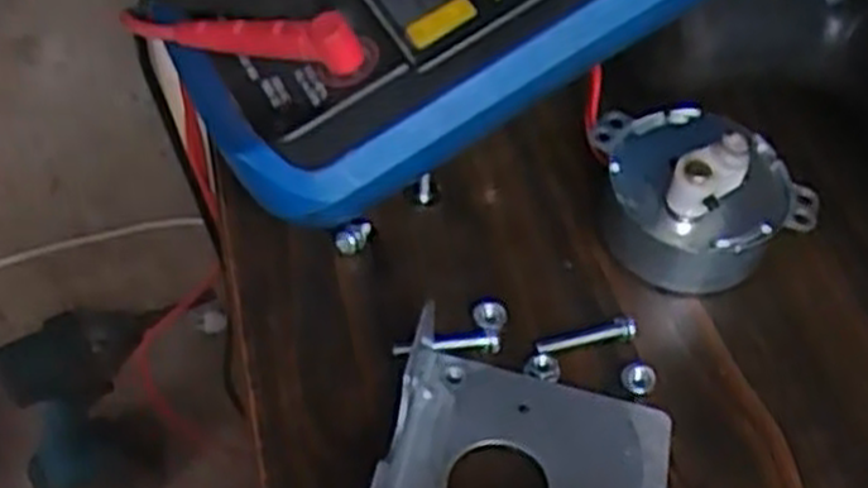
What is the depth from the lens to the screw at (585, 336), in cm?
25.7
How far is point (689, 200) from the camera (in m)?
0.251
